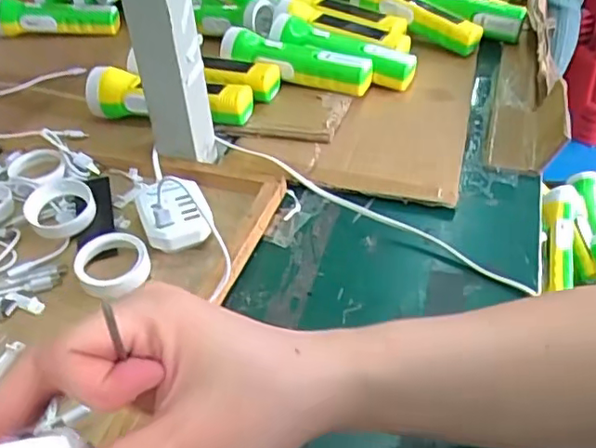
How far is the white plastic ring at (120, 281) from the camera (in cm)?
44.7
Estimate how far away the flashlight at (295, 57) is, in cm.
66.2
